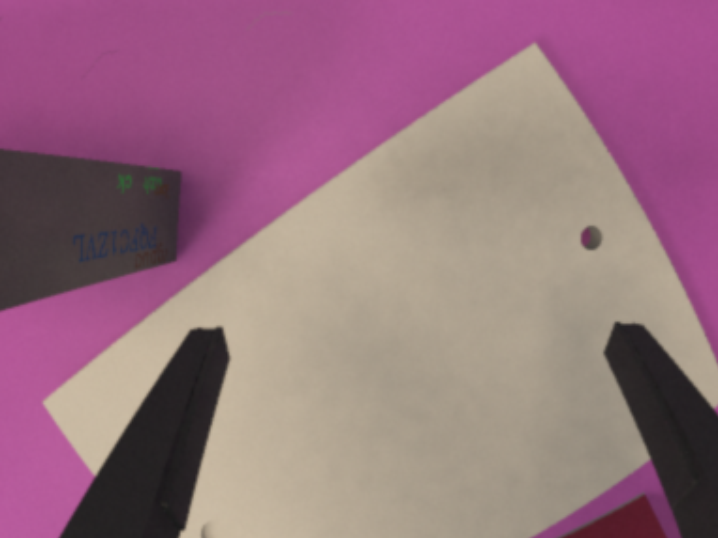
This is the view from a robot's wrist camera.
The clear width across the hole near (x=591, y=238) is 0.7 cm.
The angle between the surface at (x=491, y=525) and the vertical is 90°.
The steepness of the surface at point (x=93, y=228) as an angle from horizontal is 90°.
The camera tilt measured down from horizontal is 81°.
